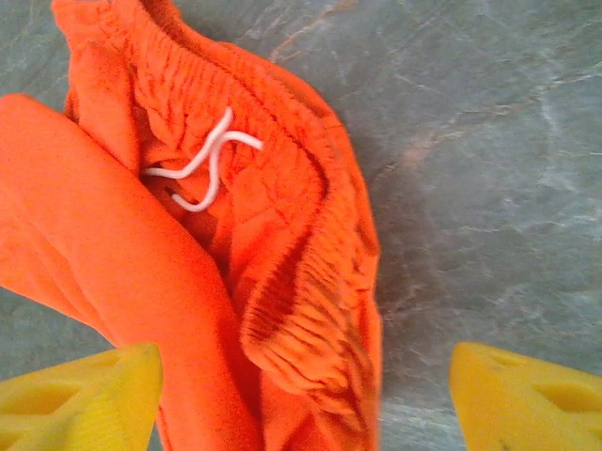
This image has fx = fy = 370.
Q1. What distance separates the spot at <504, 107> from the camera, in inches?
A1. Maybe 7 inches.

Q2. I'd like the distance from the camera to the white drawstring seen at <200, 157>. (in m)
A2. Maybe 0.22 meters.

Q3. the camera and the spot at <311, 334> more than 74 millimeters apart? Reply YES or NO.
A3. YES

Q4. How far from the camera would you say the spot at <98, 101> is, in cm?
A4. 23 centimeters or so.

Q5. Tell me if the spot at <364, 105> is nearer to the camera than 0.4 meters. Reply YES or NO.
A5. YES

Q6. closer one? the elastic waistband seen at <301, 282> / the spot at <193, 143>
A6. The elastic waistband seen at <301, 282> is the nearer one.

